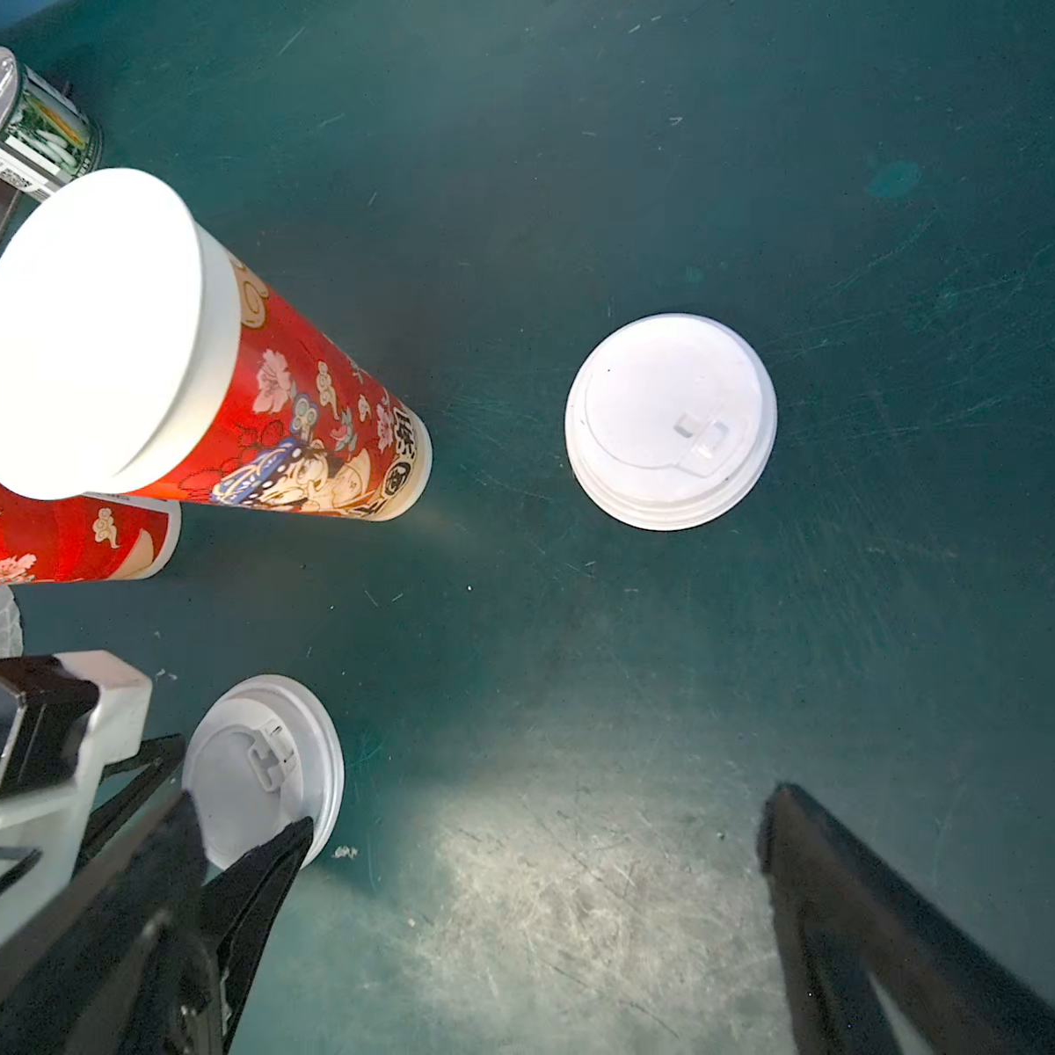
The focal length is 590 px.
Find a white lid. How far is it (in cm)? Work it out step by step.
Pixel: (670, 401)
Endpoints: (565, 422), (775, 422)
Apparent size = 775 - 565 = 210 px
Physical size ≈ 8.8 cm
Distance from the camera = focal length × physical size / apparent size = 590 × 8.8 / 210 = 24.7 cm
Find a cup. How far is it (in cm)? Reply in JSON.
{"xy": [148, 379], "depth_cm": 15.3}
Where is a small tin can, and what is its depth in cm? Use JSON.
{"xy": [13, 126], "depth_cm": 40.0}
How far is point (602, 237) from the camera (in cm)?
30.0
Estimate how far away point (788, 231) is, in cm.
26.9
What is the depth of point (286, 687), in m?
0.316
